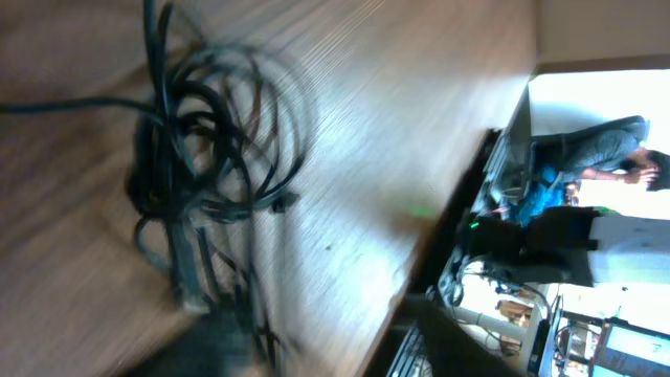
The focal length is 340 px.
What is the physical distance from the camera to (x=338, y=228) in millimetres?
299

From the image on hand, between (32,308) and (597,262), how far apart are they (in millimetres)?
441

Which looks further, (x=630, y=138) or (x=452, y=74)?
(x=630, y=138)

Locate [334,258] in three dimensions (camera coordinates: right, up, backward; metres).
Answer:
(-0.001, -0.061, -0.299)

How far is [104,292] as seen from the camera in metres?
0.17

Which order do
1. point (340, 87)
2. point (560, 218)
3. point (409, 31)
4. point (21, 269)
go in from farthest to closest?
point (560, 218) → point (409, 31) → point (340, 87) → point (21, 269)

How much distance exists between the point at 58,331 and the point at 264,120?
0.15 m

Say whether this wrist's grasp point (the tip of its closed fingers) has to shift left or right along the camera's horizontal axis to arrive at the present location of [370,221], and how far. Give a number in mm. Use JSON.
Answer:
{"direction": "right", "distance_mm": 34}

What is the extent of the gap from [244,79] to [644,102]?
8.672 ft

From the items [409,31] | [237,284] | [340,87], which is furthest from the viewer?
[409,31]

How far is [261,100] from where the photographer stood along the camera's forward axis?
0.22 metres

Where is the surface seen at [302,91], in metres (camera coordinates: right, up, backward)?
(-0.025, 0.071, -0.248)

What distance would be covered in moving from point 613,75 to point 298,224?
2.590 ft

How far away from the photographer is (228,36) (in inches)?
7.88

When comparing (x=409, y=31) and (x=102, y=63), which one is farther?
(x=409, y=31)

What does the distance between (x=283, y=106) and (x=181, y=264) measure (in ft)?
0.40

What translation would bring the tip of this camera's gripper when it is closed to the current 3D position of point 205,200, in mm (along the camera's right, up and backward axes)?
(-76, 27, -107)

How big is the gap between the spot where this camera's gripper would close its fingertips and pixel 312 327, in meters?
0.21

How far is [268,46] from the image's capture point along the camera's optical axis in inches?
8.73

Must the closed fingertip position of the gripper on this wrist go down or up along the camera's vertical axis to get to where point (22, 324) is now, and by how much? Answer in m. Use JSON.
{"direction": "down", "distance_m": 0.025}

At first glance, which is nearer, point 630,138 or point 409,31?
point 409,31

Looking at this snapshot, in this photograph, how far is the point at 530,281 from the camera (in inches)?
15.40

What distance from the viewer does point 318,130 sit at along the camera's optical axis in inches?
10.44

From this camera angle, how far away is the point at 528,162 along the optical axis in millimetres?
2370

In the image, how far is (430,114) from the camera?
400 millimetres

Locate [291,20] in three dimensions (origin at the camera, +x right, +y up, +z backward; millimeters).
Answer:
(-30, 116, -233)

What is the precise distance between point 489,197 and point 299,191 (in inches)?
13.90
